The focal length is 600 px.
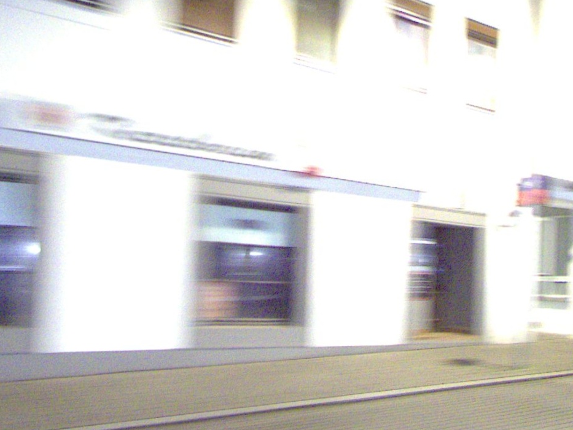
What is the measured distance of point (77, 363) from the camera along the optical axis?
737 cm

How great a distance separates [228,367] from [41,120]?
3.88 m

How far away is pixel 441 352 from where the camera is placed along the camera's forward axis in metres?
9.94

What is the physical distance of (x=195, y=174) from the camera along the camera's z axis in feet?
27.7

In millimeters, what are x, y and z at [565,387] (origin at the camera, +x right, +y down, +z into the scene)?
(3629, 2174, 8016)

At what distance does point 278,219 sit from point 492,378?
3.81m

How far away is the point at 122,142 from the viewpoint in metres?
7.89

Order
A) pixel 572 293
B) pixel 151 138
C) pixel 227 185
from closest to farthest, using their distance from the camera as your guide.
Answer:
pixel 151 138, pixel 227 185, pixel 572 293

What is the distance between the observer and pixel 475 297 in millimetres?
11583

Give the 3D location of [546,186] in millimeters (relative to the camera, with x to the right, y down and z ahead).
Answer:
(5415, -547, 13097)

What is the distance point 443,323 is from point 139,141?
718 cm

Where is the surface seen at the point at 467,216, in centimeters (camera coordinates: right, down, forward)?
(336, 5, 1154)

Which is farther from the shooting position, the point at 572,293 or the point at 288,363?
the point at 572,293

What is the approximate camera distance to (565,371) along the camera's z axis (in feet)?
30.1

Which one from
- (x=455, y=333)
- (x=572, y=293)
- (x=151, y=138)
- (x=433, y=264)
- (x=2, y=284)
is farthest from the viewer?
(x=572, y=293)

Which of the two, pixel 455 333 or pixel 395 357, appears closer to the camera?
pixel 395 357

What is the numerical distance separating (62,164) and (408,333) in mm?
6381

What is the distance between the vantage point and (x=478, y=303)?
1163 cm

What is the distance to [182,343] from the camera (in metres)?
8.15

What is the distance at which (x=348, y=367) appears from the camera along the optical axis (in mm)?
8360

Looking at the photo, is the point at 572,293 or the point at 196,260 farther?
the point at 572,293

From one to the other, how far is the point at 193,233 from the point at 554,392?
5.04 metres

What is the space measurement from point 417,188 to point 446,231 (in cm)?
180
